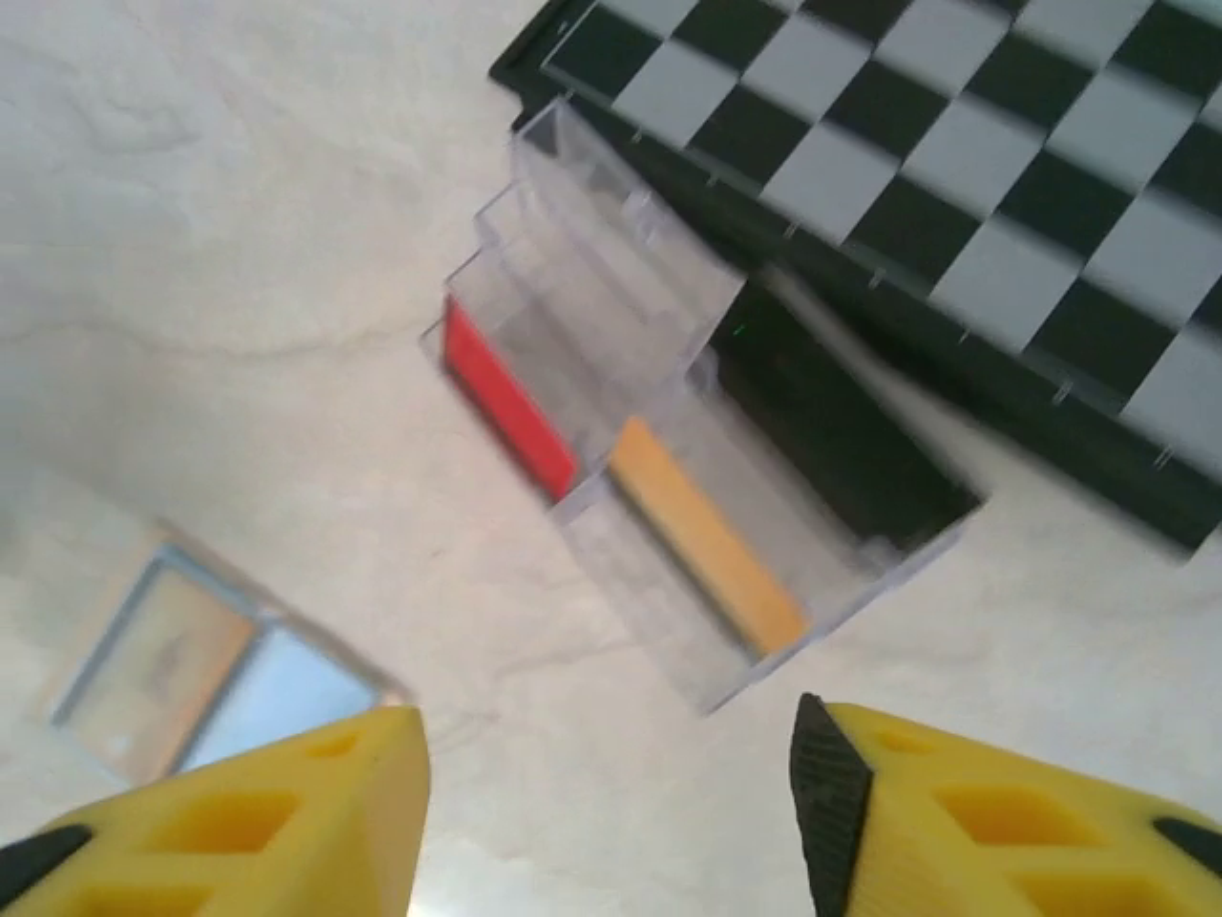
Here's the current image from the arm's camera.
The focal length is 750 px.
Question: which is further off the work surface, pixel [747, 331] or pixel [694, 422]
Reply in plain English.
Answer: Pixel [747, 331] is higher.

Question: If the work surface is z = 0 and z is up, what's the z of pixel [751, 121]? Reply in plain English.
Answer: Its height is 0.040 m.

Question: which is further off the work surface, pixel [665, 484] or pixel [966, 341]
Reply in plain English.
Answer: Pixel [665, 484] is higher.

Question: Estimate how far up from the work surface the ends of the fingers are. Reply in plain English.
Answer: The drop is 0.227 m.

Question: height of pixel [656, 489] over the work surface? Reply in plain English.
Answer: It's 0.058 m up.

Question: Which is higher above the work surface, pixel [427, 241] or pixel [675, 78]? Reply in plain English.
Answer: It's pixel [675, 78].

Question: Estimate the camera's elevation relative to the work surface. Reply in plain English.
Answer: It's 0.324 m up.

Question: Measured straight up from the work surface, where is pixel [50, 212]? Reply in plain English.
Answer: Its height is 0.000 m.

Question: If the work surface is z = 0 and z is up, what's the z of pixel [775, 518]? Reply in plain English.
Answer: It's 0.072 m up.

